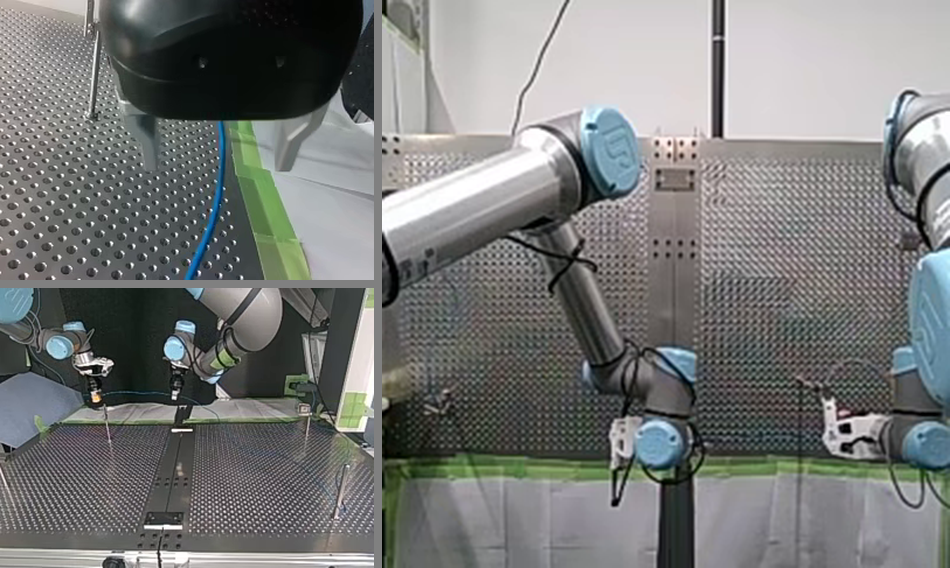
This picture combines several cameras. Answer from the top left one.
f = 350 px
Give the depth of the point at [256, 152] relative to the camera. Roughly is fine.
505 millimetres
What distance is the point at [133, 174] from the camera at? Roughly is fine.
399 millimetres
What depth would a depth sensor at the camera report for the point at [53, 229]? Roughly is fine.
318 millimetres
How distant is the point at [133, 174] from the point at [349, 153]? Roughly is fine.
386 millimetres
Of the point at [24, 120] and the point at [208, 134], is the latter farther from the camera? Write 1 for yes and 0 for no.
1
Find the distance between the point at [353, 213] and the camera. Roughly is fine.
446 millimetres
